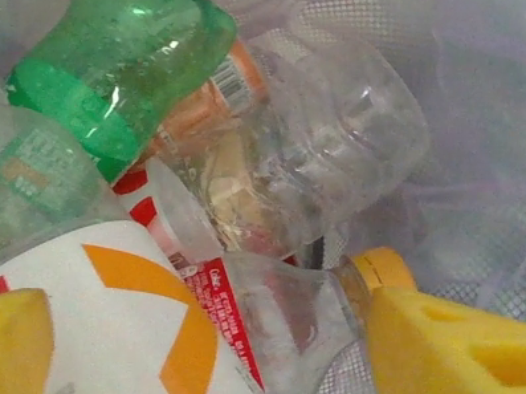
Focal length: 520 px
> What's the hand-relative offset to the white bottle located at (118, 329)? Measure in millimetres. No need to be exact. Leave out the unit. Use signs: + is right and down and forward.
(-19, +15, +11)
